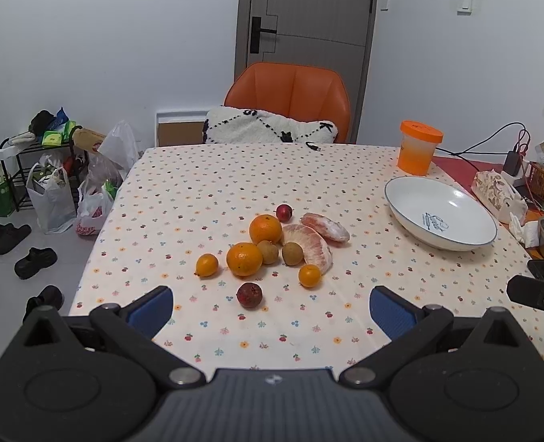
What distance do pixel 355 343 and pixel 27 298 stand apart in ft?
4.896

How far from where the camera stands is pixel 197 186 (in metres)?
0.494

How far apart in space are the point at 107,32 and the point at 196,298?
1792mm

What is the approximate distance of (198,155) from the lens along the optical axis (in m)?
0.609

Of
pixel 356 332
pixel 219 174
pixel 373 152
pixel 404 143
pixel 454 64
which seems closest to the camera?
pixel 356 332

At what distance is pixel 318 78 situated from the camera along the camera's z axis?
1037 millimetres

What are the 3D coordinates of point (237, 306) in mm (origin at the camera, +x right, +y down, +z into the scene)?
(-35, 86, 295)

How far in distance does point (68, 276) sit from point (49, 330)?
1.488 m

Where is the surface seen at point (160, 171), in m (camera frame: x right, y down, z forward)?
(-0.210, -0.093, 0.532)

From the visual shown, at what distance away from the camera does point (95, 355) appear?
5.9 centimetres

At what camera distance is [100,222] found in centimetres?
143.0

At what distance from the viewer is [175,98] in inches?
65.01

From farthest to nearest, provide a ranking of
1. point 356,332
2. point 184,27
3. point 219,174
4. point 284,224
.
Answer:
point 184,27
point 219,174
point 284,224
point 356,332

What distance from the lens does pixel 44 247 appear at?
133.8 centimetres

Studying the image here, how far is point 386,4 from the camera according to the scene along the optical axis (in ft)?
4.591

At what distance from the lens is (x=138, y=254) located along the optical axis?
1.121ft

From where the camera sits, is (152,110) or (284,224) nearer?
(284,224)

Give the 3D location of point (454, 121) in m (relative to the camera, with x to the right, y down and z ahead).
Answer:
(0.821, -0.445, 1.114)

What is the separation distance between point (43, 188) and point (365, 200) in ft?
5.413

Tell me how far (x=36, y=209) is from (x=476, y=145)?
7.484ft

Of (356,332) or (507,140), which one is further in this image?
(507,140)

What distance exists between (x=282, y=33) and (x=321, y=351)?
5.891 ft

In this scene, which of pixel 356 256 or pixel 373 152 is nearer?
pixel 356 256
